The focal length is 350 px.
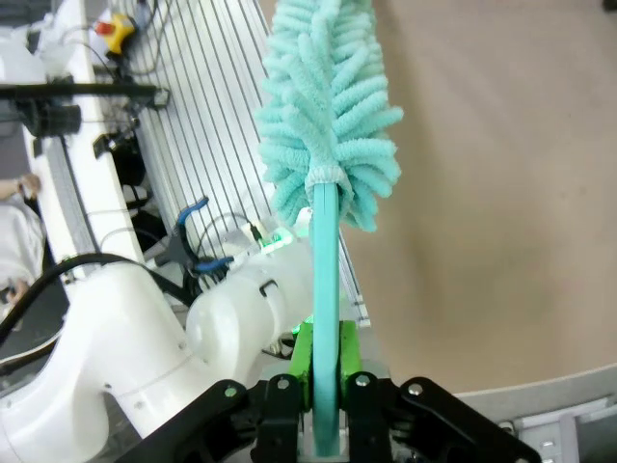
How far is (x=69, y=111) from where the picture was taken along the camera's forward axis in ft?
2.260

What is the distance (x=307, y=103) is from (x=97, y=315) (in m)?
0.293

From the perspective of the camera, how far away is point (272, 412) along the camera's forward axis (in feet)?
0.297

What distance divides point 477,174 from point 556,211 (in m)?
0.097

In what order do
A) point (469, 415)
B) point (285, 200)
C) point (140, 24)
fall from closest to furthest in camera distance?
point (469, 415) → point (285, 200) → point (140, 24)

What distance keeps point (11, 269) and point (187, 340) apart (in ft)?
4.503

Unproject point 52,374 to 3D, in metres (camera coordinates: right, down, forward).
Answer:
(-0.253, 0.134, 0.260)

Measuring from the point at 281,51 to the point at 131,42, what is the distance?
0.795 meters

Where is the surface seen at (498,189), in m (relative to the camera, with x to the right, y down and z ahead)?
(0.200, -0.052, 0.323)

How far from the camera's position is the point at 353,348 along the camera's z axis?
12.2 cm

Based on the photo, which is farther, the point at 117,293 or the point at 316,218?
the point at 117,293

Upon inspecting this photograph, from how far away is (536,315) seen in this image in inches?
13.03

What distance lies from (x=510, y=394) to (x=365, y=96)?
5.067 ft

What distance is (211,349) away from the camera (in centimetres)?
37.8

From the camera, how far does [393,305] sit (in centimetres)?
41.5

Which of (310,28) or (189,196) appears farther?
(189,196)

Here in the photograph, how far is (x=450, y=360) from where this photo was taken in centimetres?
39.5

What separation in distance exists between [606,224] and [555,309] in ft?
0.369

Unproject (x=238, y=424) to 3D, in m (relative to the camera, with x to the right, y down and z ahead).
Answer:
(-0.021, 0.058, 0.096)

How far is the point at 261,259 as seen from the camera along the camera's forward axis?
52.8 cm

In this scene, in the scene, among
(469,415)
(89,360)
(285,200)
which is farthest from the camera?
(89,360)

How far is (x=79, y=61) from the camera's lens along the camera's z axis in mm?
671

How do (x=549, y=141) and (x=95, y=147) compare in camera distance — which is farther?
(x=95, y=147)
